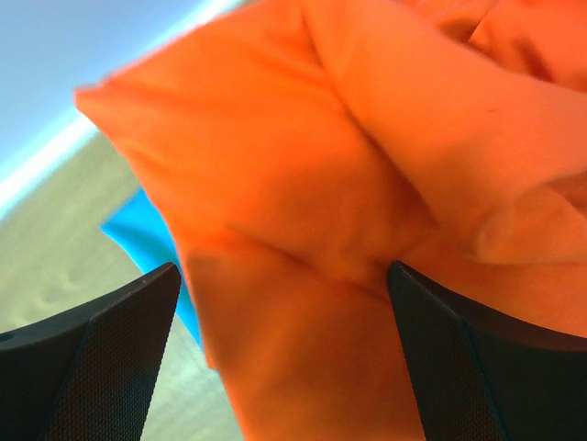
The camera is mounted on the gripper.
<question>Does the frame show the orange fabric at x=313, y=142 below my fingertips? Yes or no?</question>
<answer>No.</answer>
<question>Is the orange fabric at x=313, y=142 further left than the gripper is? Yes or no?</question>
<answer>No.</answer>
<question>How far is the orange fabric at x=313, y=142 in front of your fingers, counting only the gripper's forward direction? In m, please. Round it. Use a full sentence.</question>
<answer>The orange fabric at x=313, y=142 lies ahead of the gripper tips, along the gripper axis, by 0.04 meters.</answer>
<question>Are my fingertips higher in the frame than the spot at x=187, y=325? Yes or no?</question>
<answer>Yes.</answer>
